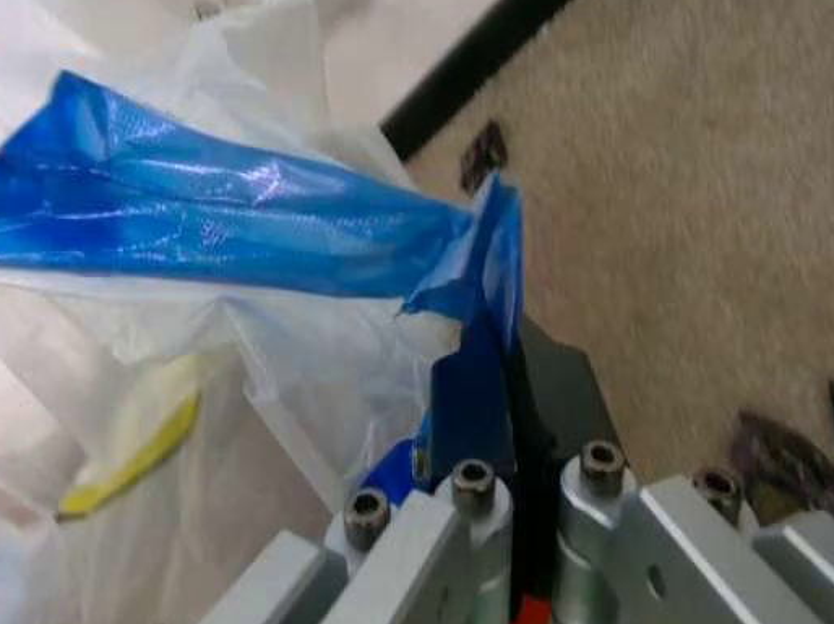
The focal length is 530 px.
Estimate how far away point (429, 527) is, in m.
0.076
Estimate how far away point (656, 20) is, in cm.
46.3
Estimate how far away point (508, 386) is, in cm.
11.4
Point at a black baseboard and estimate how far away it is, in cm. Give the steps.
Position in the image: (485, 38)
Opposite edges: (482, 18), (515, 51)
Size in pixels = √((515 - 482)² + (51 - 18)²) = 47 px
Physical size ≈ 4.6 cm
Depth = focal length × physical size / size in pixels = 530 × 4.6 / 47 = 51.9 cm
